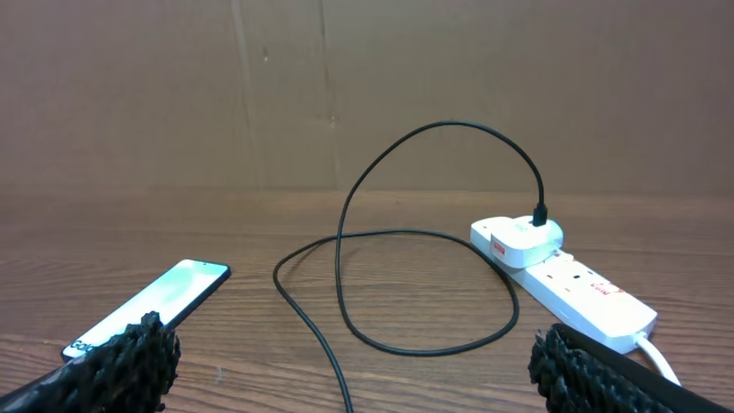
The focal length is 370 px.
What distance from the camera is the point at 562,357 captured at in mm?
87

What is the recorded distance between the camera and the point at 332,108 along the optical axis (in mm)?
604

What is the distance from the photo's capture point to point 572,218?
510mm

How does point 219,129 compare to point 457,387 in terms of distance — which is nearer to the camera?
point 457,387

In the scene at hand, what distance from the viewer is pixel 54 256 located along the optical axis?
50.6cm

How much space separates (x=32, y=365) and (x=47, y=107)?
1.872 ft

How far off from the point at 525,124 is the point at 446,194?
158mm

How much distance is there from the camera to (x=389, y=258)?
45.1 cm

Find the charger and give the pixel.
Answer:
(446, 124)

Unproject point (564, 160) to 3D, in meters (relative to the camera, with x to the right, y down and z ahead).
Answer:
(0.310, -0.069, 0.571)

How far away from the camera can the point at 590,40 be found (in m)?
0.504

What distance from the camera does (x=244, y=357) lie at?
32.9 centimetres

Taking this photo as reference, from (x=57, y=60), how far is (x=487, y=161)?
2.510 feet

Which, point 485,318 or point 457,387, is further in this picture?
point 485,318

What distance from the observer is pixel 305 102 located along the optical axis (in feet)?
1.994

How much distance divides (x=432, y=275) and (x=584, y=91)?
359mm

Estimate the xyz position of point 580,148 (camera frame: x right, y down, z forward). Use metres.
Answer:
(0.329, -0.085, 0.560)

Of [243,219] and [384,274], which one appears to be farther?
[243,219]
